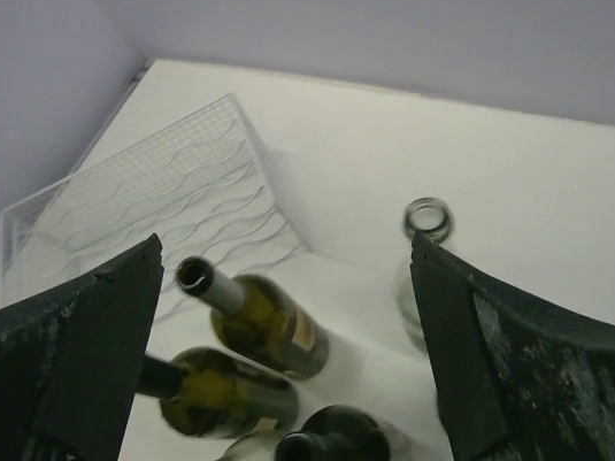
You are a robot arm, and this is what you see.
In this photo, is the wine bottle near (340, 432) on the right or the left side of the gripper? right
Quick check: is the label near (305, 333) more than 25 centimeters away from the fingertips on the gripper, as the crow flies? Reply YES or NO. YES
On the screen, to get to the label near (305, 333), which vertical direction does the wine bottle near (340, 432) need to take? up
